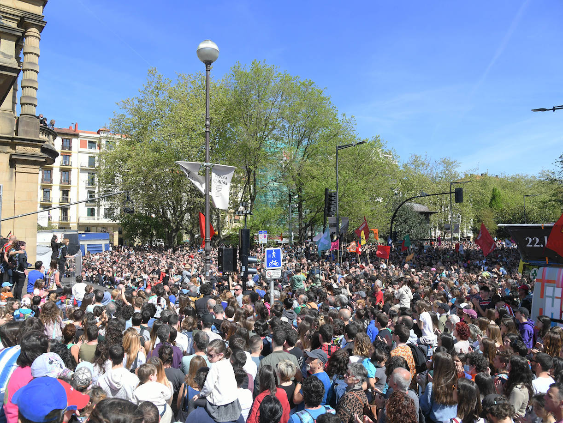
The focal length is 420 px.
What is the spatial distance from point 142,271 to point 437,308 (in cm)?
1465

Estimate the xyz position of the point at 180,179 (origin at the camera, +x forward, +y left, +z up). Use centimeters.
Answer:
(3835, 930, 294)

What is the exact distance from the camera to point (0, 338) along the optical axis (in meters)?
4.27

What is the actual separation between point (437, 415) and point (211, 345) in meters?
2.33

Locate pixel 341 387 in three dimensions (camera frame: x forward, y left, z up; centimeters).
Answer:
(436, -62, -181)

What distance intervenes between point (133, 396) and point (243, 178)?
3737 centimetres

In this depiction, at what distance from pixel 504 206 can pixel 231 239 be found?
58.0 m

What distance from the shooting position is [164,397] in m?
4.08

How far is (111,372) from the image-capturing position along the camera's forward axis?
163 inches

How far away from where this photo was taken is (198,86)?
39459 millimetres

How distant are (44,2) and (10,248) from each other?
1357 cm

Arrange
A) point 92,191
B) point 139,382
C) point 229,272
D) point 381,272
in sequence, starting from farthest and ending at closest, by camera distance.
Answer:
point 92,191, point 381,272, point 229,272, point 139,382

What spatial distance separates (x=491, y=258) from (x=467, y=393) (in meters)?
27.4

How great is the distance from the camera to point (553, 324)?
9.13m

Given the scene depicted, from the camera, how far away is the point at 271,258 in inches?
386

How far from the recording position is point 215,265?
75.9ft

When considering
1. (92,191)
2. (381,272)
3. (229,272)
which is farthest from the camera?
(92,191)

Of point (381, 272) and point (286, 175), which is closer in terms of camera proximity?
point (381, 272)

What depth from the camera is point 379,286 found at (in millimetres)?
11897

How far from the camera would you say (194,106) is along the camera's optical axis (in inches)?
1483

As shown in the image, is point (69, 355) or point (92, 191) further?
point (92, 191)

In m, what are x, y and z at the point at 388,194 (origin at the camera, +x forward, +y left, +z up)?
(49.22, -12.30, 1.96)

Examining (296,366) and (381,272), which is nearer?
(296,366)
